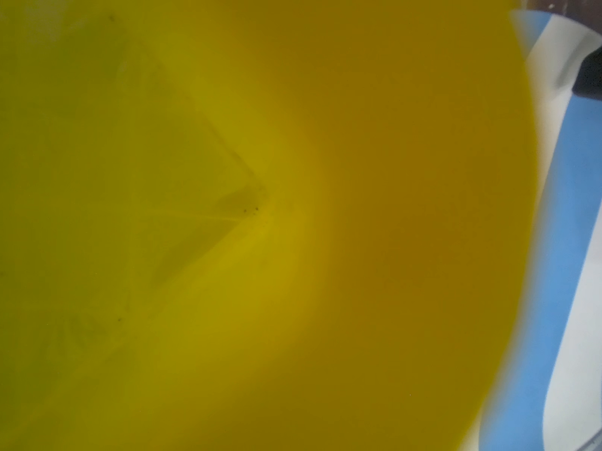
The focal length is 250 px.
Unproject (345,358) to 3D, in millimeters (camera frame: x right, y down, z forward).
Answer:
(17, 47, 95)

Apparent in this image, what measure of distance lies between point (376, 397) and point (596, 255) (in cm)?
14.4

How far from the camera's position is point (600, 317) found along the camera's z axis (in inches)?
5.07

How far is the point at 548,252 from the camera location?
0.400 feet

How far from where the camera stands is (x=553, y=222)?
0.120m

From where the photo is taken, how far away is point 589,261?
0.410 ft

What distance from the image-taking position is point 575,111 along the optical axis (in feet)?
0.372

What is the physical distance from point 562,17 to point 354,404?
0.173 m

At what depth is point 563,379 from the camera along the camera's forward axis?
13.2 centimetres

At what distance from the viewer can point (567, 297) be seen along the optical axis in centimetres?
12.7

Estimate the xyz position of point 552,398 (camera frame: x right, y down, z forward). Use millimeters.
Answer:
(141, 91, 133)

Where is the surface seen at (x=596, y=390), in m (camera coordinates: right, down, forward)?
(0.170, 0.089, 0.135)

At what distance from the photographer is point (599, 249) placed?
0.407 ft

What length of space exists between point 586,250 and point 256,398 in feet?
0.582

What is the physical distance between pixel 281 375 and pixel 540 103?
16.0 centimetres

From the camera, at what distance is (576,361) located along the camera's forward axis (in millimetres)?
132
